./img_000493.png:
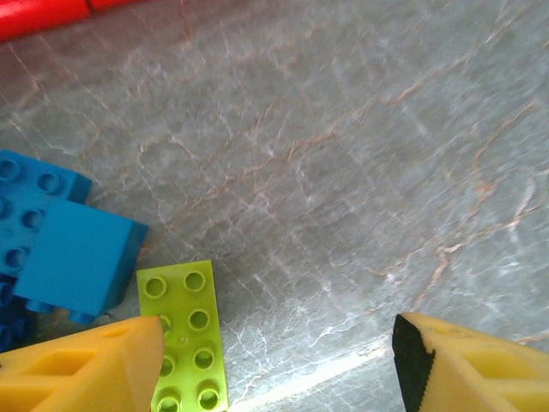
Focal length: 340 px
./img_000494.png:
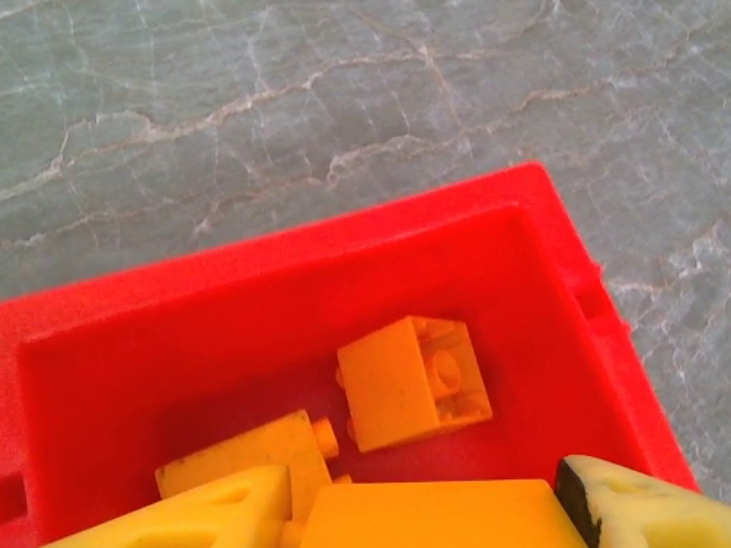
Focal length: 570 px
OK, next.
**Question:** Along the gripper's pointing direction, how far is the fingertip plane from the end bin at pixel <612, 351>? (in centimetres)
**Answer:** About 3.0 cm along the axis.

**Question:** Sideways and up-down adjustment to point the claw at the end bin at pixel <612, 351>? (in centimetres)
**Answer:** Move 3.5 cm to the right and 0.8 cm up.

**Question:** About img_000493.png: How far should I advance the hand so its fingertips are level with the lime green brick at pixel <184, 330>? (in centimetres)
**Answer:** It's 3.4 cm.

